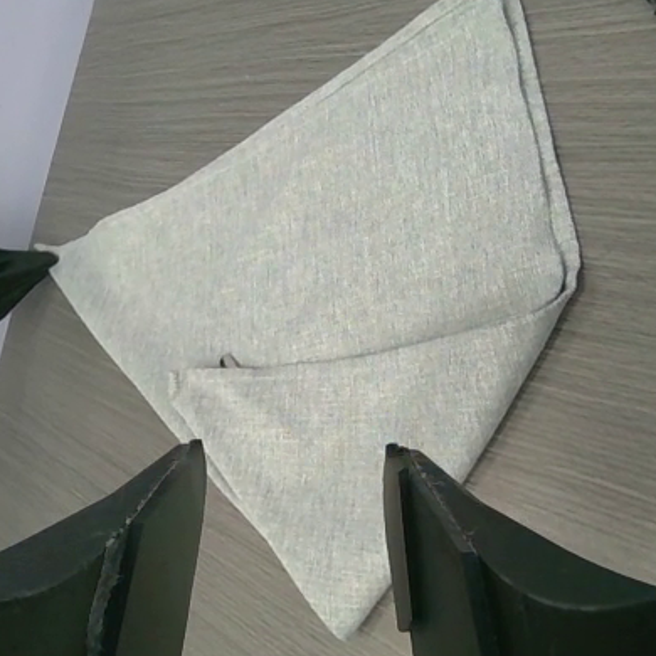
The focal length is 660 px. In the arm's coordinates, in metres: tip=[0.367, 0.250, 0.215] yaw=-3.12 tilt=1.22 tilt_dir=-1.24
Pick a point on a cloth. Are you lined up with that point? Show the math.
Cloth: at (350, 288)
Spot straight below the gripper: (582, 503)
Gap right in the image: about -0.120 m
Gap up in the image: about 0.131 m
Image right, in the arm's axes = (cos(yaw), sin(yaw)) = (cos(-3.12), sin(-3.12)) = (-1.000, -0.022)
Image up, in the arm's axes = (-sin(yaw), cos(yaw)) = (0.022, -1.000)
Move = gap right * image right + gap up * image up = -0.120 * (-1.000, -0.022) + 0.131 * (0.022, -1.000) = (0.123, -0.128) m
Goal = tip + move = (0.367, 0.250) + (0.123, -0.128) = (0.490, 0.122) m
Distance to move = sqrt(0.123^2 + (-0.128)^2) = 0.178 m
Lined up (within 0.02 m)? 0.178 >= 0.02, so no
